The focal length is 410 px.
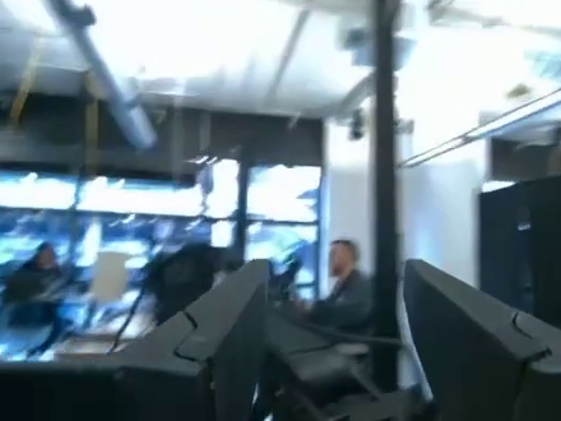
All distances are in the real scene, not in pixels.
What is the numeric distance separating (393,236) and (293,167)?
4.101 meters

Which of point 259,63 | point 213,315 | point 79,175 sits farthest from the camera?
point 79,175

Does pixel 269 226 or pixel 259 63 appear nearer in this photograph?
pixel 259 63

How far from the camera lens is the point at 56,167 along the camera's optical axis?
4.351m

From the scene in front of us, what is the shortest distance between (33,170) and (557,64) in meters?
5.002

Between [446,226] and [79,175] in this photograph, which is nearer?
[446,226]

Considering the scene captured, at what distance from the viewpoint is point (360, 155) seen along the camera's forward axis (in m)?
4.640

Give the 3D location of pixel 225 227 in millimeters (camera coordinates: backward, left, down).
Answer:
(-4485, 589, 184)

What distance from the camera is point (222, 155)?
461.9 centimetres

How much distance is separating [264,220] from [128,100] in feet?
6.146

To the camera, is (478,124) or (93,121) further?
(93,121)

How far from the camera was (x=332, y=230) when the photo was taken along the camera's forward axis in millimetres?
4483

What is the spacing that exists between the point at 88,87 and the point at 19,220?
154.1cm

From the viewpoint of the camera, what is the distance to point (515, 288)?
2.509 metres

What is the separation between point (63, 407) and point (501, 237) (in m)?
2.986

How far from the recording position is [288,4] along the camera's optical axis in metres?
2.812

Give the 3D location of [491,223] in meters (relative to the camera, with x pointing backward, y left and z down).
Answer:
(-2.729, -1.434, 0.091)

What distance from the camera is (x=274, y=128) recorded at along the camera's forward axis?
4762mm

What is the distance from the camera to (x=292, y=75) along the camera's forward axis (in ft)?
12.581

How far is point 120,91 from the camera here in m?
3.221

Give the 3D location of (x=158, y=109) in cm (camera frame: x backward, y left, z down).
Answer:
(-461.3, 133.6, -111.8)

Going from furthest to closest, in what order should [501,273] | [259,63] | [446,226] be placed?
[446,226]
[259,63]
[501,273]

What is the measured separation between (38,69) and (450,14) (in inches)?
146.85
